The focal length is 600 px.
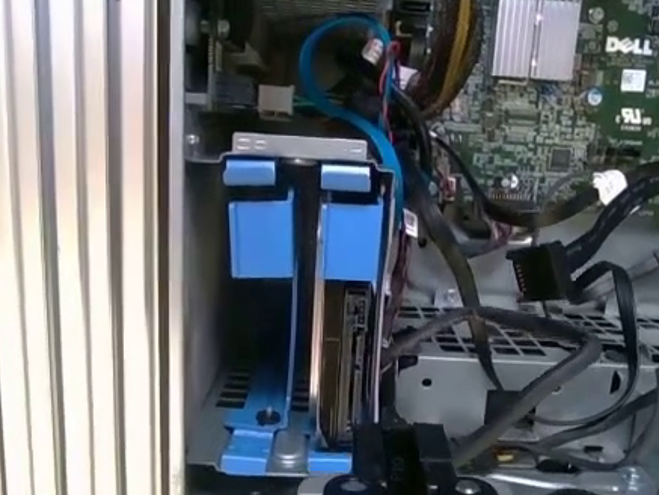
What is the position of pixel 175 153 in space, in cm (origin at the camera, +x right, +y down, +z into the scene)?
(-4.7, -2.9, 18.5)

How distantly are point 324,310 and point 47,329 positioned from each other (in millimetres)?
236

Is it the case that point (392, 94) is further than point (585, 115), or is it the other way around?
point (585, 115)

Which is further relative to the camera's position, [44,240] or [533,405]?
[44,240]

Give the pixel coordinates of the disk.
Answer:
(350, 346)

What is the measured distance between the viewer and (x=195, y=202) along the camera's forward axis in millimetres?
202

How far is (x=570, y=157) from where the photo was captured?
1.084ft

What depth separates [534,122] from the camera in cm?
32.7

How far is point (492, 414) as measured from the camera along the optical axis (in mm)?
274

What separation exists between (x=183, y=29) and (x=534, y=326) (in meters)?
0.23

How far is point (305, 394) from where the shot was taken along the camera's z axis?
9.92 inches

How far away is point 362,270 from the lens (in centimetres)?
20.4

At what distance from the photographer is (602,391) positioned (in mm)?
270

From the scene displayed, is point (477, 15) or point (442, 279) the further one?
point (442, 279)

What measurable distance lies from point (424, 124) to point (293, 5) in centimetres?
7.2

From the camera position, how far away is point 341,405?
218 millimetres

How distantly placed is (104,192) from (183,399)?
19.4 cm

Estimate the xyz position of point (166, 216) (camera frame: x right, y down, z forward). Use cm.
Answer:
(-5.1, -1.0, 18.9)
